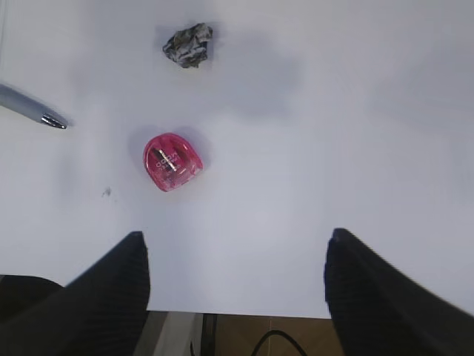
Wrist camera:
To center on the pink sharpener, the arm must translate left.
